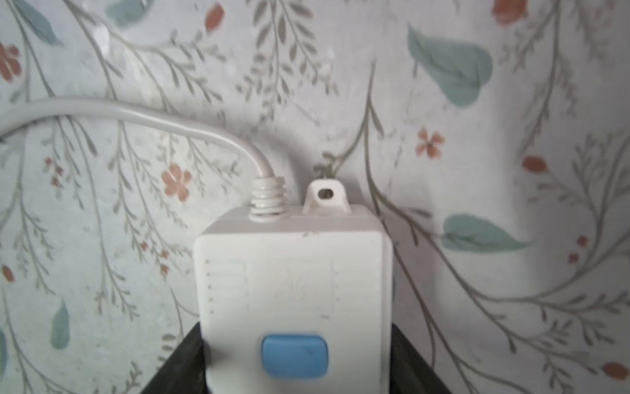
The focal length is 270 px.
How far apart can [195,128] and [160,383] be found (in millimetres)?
79

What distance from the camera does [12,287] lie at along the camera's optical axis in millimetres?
127

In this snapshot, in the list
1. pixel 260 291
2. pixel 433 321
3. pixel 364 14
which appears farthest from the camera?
pixel 433 321

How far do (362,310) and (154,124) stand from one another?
103 mm

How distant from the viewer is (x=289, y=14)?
99 millimetres

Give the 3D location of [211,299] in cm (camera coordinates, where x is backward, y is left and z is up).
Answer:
(-6.9, 2.8, -2.5)

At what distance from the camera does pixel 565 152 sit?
105 mm

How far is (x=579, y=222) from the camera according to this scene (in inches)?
4.29

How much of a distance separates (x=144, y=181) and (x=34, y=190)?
57mm

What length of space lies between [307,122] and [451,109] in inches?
2.15

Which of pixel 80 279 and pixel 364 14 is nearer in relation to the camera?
pixel 364 14

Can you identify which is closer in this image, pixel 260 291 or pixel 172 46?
pixel 260 291

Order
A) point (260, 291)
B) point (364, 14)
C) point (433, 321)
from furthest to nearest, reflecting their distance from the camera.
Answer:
point (433, 321), point (364, 14), point (260, 291)

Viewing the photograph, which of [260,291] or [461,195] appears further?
[461,195]

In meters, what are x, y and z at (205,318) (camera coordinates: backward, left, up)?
(-0.070, 0.029, -0.030)

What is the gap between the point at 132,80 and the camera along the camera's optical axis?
106mm

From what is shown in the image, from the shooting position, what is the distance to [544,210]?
0.109 metres

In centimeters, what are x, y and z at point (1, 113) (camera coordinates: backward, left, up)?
(-11.1, 14.5, 3.6)

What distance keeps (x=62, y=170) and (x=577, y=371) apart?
0.238 meters

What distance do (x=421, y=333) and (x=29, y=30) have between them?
20.8 cm

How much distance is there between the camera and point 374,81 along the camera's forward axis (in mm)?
102

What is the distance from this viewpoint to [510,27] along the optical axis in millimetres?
98

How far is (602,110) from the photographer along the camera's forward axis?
0.102 m
